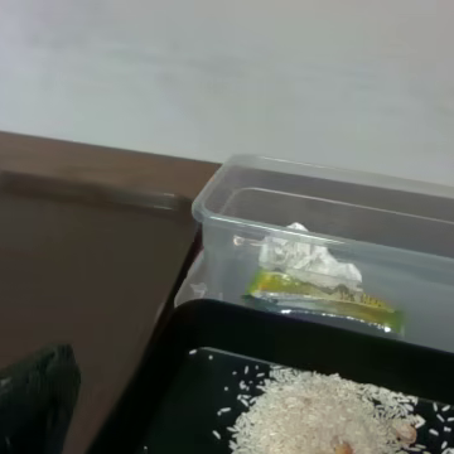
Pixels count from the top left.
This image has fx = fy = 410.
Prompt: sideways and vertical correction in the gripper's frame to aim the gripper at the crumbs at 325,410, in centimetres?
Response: 4 cm right, 16 cm down

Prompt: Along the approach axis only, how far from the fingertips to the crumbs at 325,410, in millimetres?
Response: 126 mm

